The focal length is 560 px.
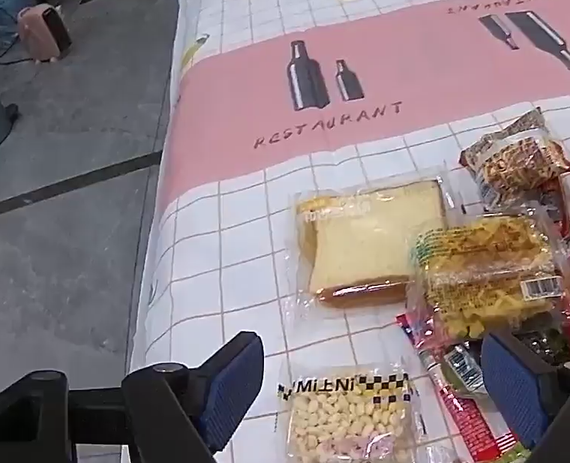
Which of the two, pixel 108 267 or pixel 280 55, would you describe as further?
pixel 108 267

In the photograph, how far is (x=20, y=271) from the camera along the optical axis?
4.003 ft

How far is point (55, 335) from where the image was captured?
104.8 centimetres

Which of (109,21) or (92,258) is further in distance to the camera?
(109,21)

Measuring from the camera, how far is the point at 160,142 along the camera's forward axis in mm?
1428

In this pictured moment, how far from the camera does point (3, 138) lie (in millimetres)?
1725

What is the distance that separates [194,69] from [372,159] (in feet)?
1.18

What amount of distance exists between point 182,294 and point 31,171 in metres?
1.25

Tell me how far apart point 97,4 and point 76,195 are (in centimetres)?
155.4

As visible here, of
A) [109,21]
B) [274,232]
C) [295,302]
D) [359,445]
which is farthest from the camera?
[109,21]

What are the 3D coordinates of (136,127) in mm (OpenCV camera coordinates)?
(-422, -283, 1517)

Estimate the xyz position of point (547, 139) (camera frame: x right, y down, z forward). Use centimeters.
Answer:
(21.5, -7.5, 42.2)

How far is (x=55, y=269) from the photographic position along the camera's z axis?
3.899ft

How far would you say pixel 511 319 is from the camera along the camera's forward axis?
326mm

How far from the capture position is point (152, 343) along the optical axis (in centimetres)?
47.0

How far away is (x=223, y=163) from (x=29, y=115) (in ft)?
4.92

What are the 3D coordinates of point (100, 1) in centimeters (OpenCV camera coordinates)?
(-93.9, -110.3, 249.8)

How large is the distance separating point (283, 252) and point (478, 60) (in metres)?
0.35

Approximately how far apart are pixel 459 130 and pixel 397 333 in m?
0.24

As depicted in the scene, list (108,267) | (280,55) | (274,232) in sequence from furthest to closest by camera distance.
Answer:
1. (108,267)
2. (280,55)
3. (274,232)

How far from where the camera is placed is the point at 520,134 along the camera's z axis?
0.43m

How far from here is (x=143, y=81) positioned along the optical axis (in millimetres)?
1710

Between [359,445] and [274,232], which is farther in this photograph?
[274,232]
